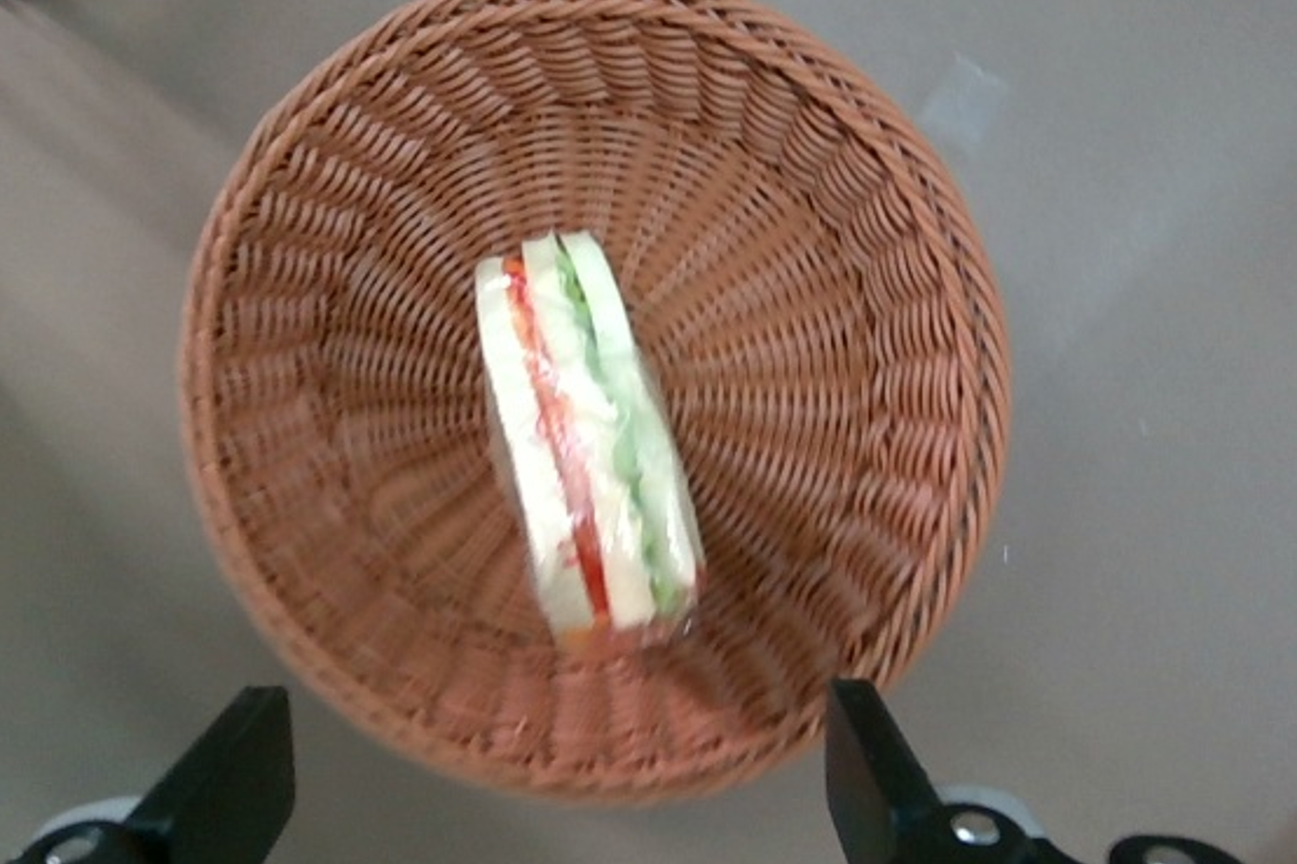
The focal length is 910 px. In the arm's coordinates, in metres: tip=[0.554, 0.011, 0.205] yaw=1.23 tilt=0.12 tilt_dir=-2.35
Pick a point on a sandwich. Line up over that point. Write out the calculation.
Sandwich: pixel (595, 467)
Spot straight below the gripper: (613, 502)
Gap right in the picture ≈ -0.007 m
Gap up in the picture ≈ 0.008 m
Picture right, in the arm's axes = (cos(yaw), sin(yaw)) = (cos(1.23), sin(1.23)) = (0.334, 0.942)
Picture up, in the arm's axes = (-sin(yaw), cos(yaw)) = (-0.942, 0.334)
Move = gap right × picture right + gap up × picture up = -0.007 × (0.334, 0.942) + 0.008 × (-0.942, 0.334) = (-0.010, -0.004) m
Target = tip + move = (0.554, 0.011) + (-0.010, -0.004) = (0.544, 0.007) m
Length of the move = √((-0.010)² + (-0.004)²) = 0.011 m
Lined up to begin with (within 0.02 m)? 0.011 < 0.02, so yes
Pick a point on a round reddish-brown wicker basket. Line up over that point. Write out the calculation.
Round reddish-brown wicker basket: pixel (787, 232)
Spot straight below the gripper: (613, 502)
Gap right in the picture ≈ 0.057 m
Gap up in the picture ≈ 0.080 m
Picture right, in the arm's axes = (cos(yaw), sin(yaw)) = (cos(1.23), sin(1.23)) = (0.334, 0.942)
Picture up, in the arm's axes = (-sin(yaw), cos(yaw)) = (-0.942, 0.334)
Move = gap right × picture right + gap up × picture up = 0.057 × (0.334, 0.942) + 0.080 × (-0.942, 0.334) = (-0.056, 0.080) m
Target = tip + move = (0.554, 0.011) + (-0.056, 0.080) = (0.498, 0.091) m
Length of the move = √((-0.056)² + 0.080²) = 0.098 m
Lined up to begin with (within 0.02 m)? 0.098 ≥ 0.02, so no
